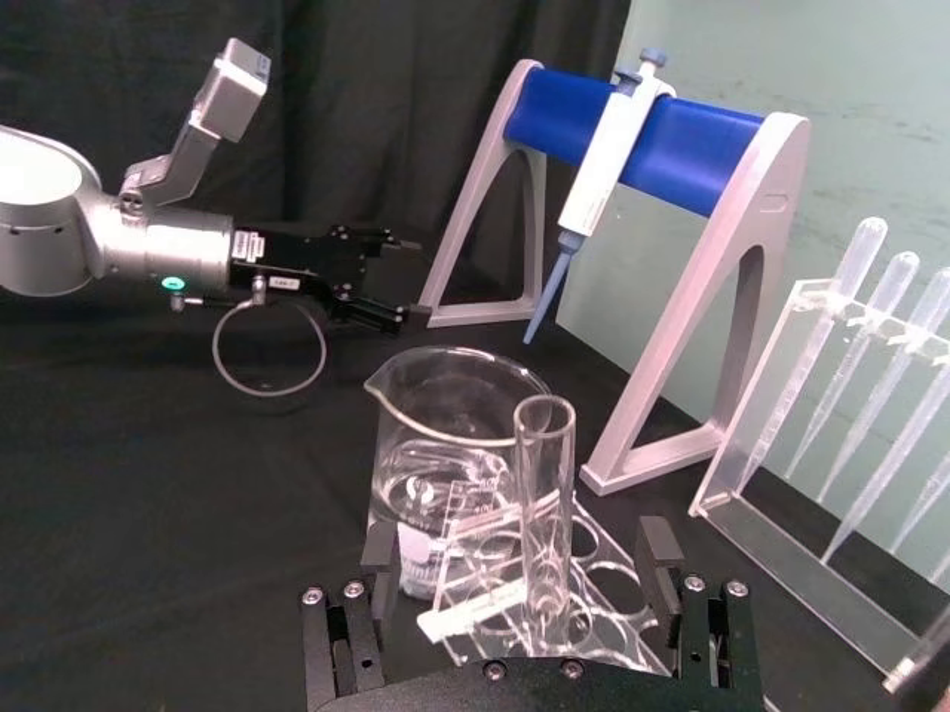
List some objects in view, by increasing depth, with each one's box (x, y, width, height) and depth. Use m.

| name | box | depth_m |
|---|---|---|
| clear plastic pipette | [782, 252, 137, 227] | 0.314 |
| clear plastic pipette | [739, 218, 149, 269] | 0.323 |
| clear plastic pipette | [822, 365, 128, 199] | 0.326 |
| glass beaker | [364, 346, 185, 253] | 0.361 |
| clear acrylic pipette rack | [690, 280, 260, 401] | 0.398 |
| white and blue pipette | [524, 49, 150, 295] | 0.413 |

